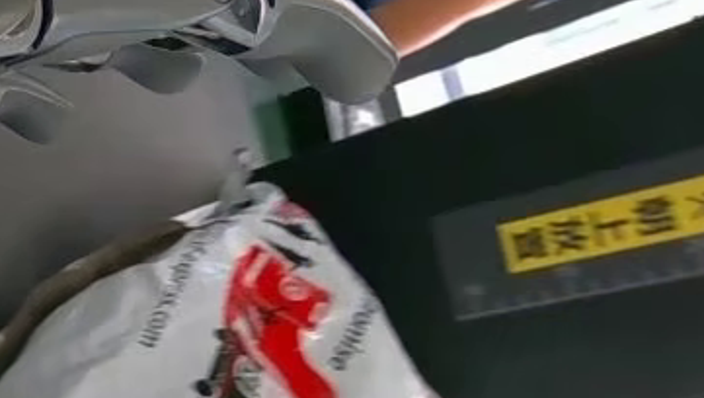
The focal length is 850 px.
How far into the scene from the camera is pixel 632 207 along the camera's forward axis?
0.359 metres

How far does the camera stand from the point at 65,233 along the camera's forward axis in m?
0.306

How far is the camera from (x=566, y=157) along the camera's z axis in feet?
1.204

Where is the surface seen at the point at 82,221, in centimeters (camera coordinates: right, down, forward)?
(-10.4, 0.8, 31.7)

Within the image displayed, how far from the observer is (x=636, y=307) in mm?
360

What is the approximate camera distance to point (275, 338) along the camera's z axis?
0.271 m

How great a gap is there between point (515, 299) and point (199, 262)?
0.159 m

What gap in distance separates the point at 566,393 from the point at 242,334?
17.1cm

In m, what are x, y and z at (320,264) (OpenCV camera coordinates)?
(-0.012, 0.024, 0.308)

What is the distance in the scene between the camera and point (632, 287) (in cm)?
36.0

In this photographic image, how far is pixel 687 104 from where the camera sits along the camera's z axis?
352 mm

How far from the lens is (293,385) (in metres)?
0.266

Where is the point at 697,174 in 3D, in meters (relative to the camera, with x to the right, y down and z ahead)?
(0.125, -0.007, 0.351)

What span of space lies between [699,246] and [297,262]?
0.155m

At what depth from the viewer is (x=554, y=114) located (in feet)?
1.208
